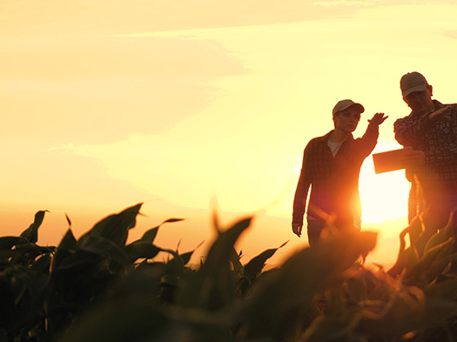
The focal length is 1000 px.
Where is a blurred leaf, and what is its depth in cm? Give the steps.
Location: (301, 284)
Edges: (247, 332), (367, 231)
Size in pixels = √((367 - 247)² + (332 - 231)²) = 157 px
True size ≈ 39.2 cm
Distance from the camera = focal length × true size / size in pixels = 1000 × 39.2 / 157 = 249.7 cm
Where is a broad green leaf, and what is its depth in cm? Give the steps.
Location: (214, 273)
Edges: (197, 307), (245, 217)
Size in pixels = √((245 - 197)² + (307 - 217)²) = 102 px
True size ≈ 25.4 cm
Distance from the camera = focal length × true size / size in pixels = 1000 × 25.4 / 102 = 249.0 cm
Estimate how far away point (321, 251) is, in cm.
248.8
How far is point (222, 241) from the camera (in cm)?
248.1
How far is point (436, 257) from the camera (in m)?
2.716
